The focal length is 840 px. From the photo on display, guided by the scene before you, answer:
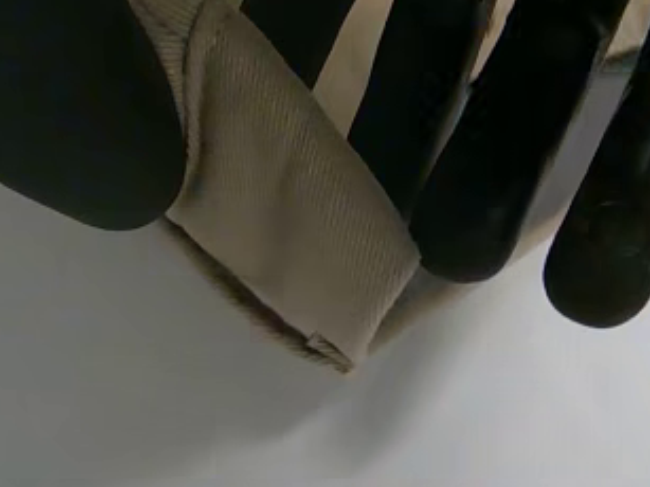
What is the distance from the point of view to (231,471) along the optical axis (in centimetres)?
26.6

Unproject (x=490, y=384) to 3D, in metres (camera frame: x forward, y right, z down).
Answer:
(0.317, 0.063, 0.054)

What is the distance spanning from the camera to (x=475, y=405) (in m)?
0.31

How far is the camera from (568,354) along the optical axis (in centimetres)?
33.7

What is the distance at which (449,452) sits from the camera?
300 millimetres

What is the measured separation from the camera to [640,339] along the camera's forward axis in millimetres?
357

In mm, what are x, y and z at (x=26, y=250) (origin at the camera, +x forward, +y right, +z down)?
(261, -93, 3)

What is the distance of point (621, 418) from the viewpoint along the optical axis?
1.114 feet

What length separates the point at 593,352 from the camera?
343mm

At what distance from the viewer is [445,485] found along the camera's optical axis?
11.64 inches

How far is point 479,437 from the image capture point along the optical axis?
307 millimetres
